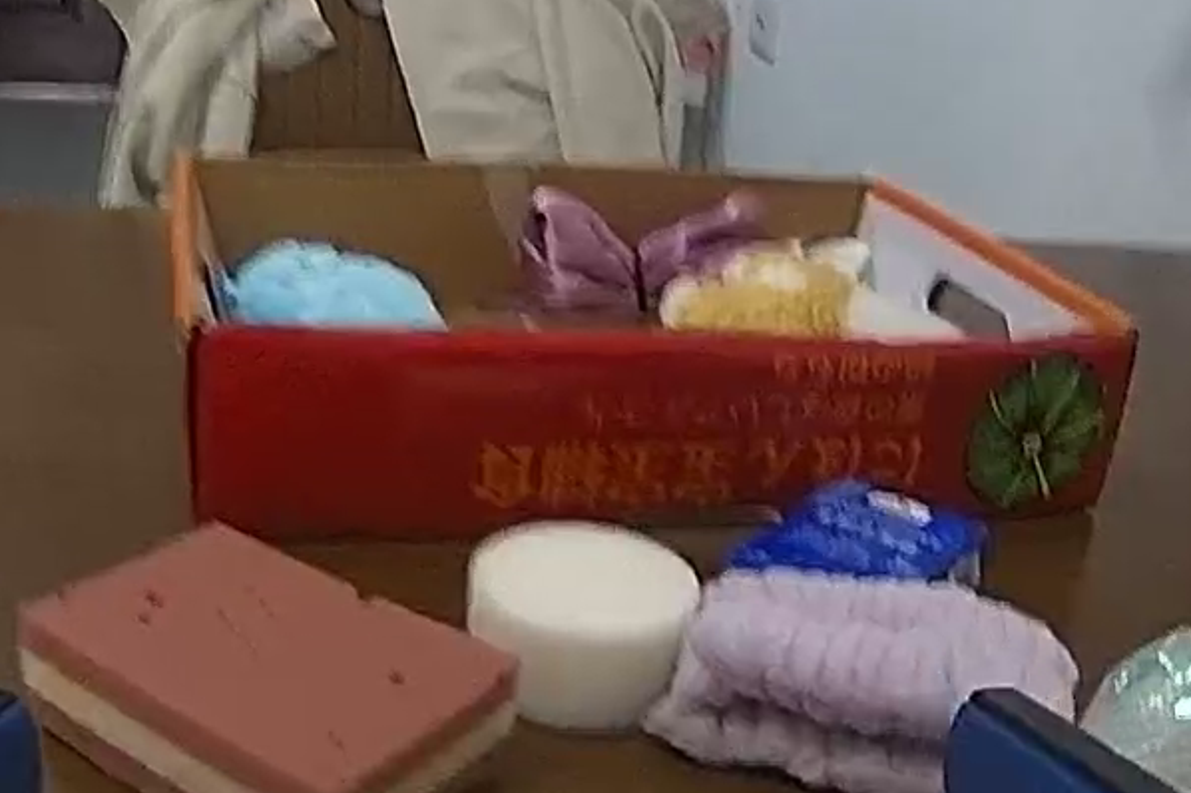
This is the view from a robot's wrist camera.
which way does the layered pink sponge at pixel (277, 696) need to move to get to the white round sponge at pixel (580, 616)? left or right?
right
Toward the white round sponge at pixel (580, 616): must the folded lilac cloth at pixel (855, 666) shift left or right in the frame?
left
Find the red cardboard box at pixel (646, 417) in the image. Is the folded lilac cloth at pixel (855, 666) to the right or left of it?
right
